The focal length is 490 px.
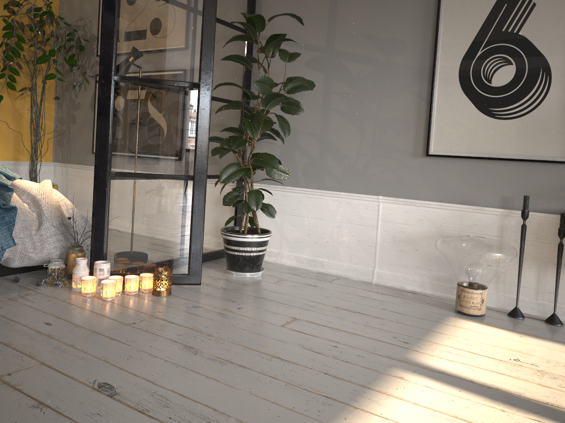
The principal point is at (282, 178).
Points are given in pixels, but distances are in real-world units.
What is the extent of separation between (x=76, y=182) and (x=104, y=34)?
282 cm

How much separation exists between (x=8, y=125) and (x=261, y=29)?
3.03 meters

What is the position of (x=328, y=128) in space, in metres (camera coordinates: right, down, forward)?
(0.33, -0.36, 3.56)

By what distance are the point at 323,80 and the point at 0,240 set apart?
2.32m

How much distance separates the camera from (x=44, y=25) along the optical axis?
5016mm

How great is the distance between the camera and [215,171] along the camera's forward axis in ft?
12.1

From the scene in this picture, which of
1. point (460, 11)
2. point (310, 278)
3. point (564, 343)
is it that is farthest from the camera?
point (310, 278)

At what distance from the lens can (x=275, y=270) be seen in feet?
11.6

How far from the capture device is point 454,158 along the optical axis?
308cm

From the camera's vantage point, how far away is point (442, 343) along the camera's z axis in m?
2.27

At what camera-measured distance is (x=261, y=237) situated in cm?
327

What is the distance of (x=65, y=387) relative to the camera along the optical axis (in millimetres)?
1648

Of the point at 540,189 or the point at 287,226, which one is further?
the point at 287,226

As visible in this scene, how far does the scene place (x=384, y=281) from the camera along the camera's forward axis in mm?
3314

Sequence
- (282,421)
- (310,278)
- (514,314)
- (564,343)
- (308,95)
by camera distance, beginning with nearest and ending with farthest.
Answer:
(282,421) → (564,343) → (514,314) → (310,278) → (308,95)

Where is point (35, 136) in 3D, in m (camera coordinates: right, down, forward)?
(-2.39, -0.41, 4.72)

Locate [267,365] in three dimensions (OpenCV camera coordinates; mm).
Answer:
(-58, 738, 1921)

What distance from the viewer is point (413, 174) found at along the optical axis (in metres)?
3.22

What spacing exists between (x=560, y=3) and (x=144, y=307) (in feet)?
9.24

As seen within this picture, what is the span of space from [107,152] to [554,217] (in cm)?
257

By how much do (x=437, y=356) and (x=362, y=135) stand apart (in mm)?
1686

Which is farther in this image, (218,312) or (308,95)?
(308,95)

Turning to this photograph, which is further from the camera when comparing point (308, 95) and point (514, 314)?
point (308, 95)
